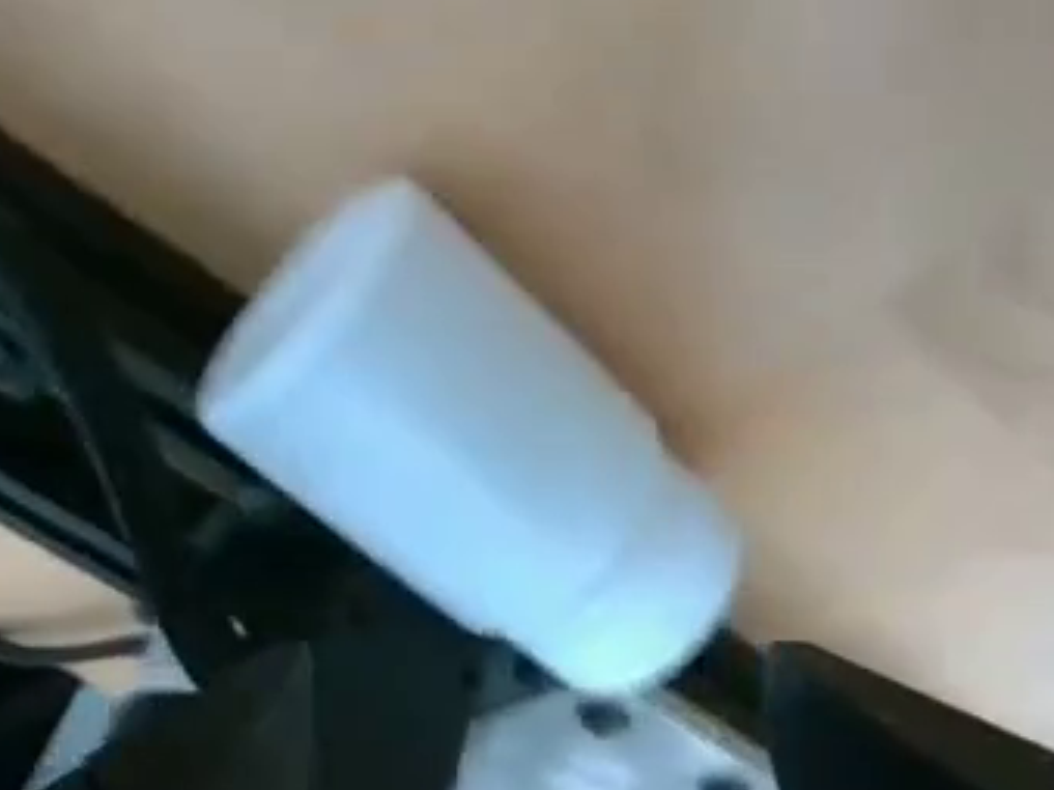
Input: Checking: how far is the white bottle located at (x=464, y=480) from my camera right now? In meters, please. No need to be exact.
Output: approximately 0.13 meters
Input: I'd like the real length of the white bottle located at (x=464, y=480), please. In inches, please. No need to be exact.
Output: approximately 3 inches
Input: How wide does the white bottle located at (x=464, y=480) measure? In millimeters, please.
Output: approximately 40 millimeters
